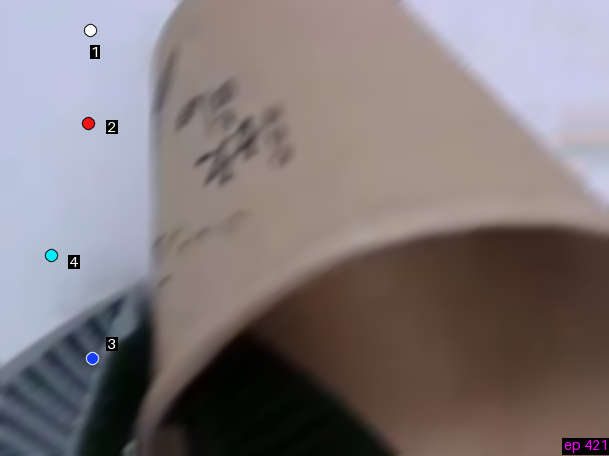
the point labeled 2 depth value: 30.7 centimetres
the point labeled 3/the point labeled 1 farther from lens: the point labeled 1
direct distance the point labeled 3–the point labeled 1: 20.7 centimetres
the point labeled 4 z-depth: 33.5 centimetres
